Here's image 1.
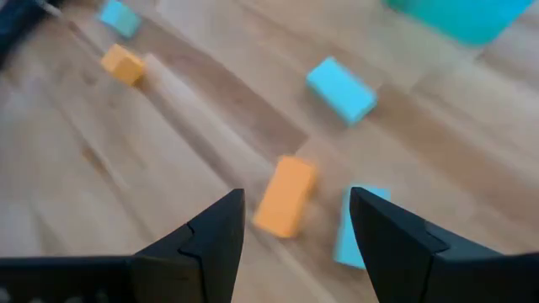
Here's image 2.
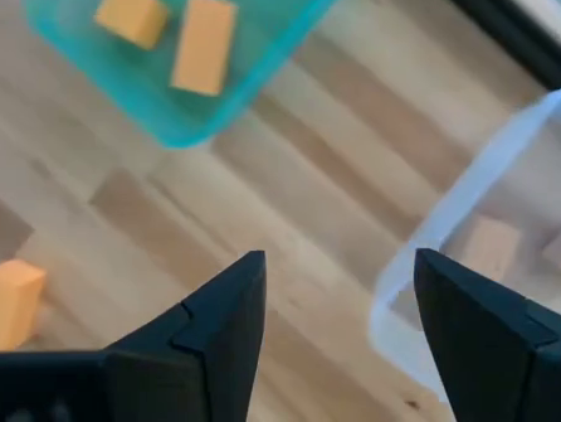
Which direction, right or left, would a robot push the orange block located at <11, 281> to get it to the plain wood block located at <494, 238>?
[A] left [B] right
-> [B] right
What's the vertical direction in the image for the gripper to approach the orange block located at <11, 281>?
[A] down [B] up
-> [A] down
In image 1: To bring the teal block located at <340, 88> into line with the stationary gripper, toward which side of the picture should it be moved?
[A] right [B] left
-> [B] left
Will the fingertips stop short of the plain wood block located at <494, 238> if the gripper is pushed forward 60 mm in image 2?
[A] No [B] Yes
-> [B] Yes
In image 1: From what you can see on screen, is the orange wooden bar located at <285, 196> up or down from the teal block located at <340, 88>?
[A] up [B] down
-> [B] down
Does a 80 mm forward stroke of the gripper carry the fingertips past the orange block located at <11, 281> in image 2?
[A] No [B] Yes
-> [A] No
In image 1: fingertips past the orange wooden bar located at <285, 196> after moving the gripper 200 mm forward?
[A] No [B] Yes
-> [B] Yes
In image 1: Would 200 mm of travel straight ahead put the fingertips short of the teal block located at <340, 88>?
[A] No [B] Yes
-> [A] No
